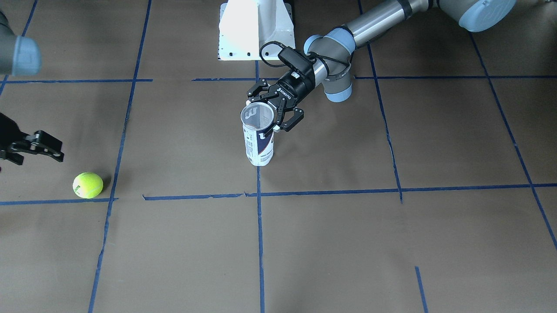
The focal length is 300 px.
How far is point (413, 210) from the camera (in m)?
0.84
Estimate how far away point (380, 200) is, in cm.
84.2
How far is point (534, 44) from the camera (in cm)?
112.4
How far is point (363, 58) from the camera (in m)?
1.06
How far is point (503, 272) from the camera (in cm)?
77.6
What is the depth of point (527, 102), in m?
1.01
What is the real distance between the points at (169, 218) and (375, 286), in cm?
55.9
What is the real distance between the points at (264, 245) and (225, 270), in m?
0.11
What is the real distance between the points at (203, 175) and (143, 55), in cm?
49.0
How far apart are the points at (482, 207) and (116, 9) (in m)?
1.37
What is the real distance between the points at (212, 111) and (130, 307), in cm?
56.6
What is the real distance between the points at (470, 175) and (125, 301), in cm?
98.8
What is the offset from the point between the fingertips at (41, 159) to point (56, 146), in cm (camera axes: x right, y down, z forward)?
7.0, -2.8, -4.7
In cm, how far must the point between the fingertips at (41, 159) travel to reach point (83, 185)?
11.1
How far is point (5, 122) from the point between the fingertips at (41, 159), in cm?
14.9
